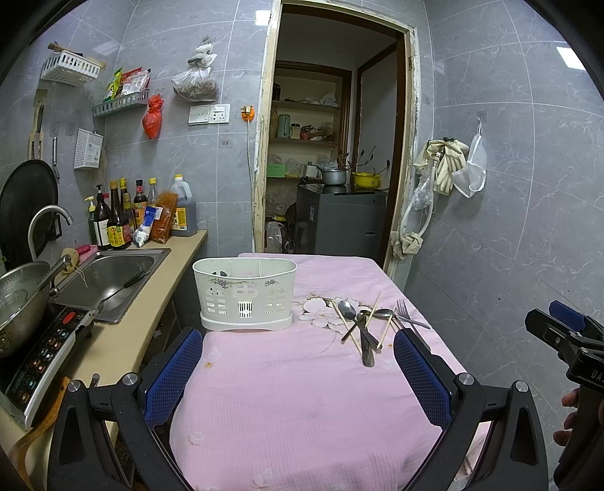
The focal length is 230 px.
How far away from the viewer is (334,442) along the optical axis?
0.762ft

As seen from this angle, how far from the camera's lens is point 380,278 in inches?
26.81

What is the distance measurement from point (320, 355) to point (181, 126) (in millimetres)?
972

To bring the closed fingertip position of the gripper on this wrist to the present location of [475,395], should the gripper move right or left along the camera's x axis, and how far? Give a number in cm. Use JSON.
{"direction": "right", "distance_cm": 6.1}

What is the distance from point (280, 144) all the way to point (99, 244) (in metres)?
1.879

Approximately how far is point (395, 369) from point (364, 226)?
1272 mm

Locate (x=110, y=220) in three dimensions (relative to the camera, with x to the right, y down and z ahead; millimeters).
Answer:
(-711, -161, 656)

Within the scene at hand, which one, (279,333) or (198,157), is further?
(198,157)

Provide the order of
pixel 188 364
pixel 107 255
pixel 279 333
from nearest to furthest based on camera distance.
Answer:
pixel 188 364 < pixel 279 333 < pixel 107 255

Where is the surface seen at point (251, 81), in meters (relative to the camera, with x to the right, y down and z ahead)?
(-0.194, -0.748, 0.732)

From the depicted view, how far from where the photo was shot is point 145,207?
31.87 inches

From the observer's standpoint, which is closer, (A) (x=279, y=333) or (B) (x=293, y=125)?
(A) (x=279, y=333)

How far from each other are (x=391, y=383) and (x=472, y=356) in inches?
28.57

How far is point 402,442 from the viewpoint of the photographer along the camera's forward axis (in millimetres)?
222

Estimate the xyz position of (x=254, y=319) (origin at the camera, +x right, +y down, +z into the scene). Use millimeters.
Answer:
(-83, 105, 423)

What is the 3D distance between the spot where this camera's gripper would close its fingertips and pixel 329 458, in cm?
22.4

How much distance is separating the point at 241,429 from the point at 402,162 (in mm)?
1226

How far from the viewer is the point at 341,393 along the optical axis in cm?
31.0

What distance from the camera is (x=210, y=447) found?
0.208 metres

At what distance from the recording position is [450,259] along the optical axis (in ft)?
2.949

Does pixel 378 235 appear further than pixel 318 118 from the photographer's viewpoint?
No

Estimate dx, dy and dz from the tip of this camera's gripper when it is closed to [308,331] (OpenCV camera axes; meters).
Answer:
(0.021, 0.101, 0.318)

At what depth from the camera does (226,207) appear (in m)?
0.948

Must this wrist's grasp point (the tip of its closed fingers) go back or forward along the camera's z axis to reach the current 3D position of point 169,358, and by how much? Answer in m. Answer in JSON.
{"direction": "back", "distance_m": 0.053}

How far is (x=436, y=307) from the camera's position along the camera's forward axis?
994 mm

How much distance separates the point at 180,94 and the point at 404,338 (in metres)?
1.003

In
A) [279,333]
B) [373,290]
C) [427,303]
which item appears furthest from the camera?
[427,303]
